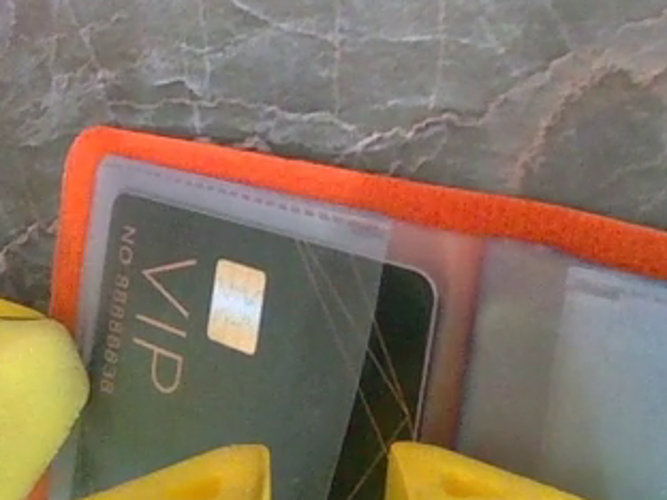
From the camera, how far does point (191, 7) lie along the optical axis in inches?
4.67

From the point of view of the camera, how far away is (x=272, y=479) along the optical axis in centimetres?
11.1

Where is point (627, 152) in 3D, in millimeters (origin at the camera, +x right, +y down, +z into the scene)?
(32, -11, 90)

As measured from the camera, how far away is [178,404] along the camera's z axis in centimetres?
11.8

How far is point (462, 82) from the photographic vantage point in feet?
0.32

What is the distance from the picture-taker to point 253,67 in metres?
0.11

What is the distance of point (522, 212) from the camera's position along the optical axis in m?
0.10

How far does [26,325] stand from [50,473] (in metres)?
0.03

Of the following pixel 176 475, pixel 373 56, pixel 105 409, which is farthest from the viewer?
pixel 105 409

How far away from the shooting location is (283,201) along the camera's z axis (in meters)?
0.11

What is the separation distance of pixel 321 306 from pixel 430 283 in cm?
1.5

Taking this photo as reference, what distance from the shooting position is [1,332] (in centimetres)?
11.6

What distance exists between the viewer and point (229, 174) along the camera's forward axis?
11.2 centimetres

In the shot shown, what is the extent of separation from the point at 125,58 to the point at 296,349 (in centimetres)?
5.3

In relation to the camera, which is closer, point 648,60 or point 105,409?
point 648,60

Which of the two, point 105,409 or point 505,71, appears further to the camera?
point 105,409

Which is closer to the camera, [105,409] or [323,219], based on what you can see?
[323,219]

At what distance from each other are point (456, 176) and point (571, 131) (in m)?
0.01

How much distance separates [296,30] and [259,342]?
1.64 inches

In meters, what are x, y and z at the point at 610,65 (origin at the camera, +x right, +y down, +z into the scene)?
(0.030, -0.020, 0.090)

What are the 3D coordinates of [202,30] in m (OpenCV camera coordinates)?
(-0.019, -0.032, 0.118)

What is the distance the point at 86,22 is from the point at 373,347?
0.07 meters

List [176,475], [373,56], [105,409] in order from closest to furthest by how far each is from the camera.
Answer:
1. [176,475]
2. [373,56]
3. [105,409]
